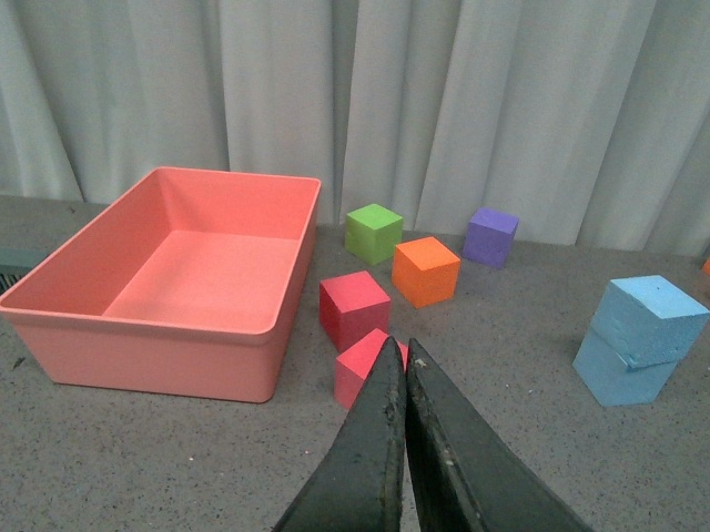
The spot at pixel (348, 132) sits 25 inches from the camera.
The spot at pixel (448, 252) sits 22 inches from the camera.
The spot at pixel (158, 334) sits 15 inches from the camera.
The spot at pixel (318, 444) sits 16 inches from the camera.
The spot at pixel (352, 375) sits 16 inches from the camera.
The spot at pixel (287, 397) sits 17 inches from the camera.
